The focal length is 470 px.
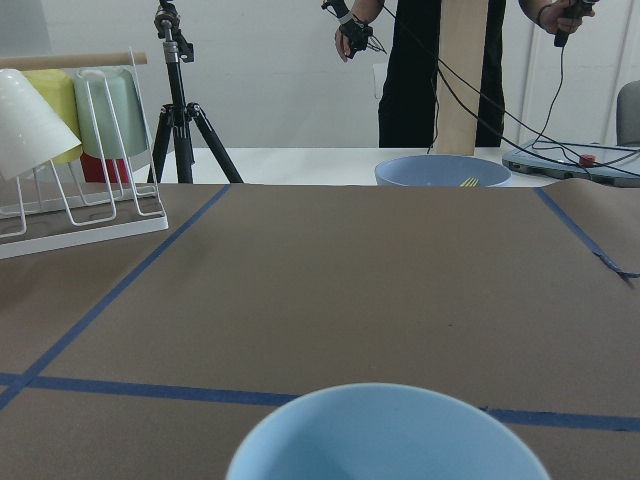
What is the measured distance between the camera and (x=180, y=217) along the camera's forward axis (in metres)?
0.523

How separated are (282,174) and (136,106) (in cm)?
57.1

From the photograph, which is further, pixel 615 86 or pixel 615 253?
pixel 615 86

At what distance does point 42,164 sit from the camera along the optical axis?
413 millimetres

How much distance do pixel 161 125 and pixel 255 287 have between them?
528mm

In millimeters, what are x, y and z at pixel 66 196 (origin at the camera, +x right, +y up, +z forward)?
(-317, 58, 580)

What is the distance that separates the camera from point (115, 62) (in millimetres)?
466

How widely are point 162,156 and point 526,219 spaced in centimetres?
61.5

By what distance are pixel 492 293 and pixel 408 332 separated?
0.283 ft

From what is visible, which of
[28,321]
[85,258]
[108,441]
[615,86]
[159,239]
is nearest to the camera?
[108,441]

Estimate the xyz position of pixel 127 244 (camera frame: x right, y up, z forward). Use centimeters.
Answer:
(-19.1, -0.2, 46.0)

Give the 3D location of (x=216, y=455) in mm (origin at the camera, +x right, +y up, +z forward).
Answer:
(-50, -103, 224)

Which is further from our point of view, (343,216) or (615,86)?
(615,86)

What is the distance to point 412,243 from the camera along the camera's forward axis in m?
0.443

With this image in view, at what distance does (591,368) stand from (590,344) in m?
0.025

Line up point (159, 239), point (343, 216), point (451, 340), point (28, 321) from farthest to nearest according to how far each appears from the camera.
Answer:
1. point (343, 216)
2. point (159, 239)
3. point (28, 321)
4. point (451, 340)

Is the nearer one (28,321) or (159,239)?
(28,321)

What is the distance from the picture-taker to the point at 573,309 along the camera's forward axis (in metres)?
0.330

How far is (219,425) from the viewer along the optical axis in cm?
24.2

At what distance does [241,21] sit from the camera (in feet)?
7.423

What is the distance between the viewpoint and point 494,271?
0.385 meters

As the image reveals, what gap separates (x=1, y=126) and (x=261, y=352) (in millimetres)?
310

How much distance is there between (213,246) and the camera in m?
0.449
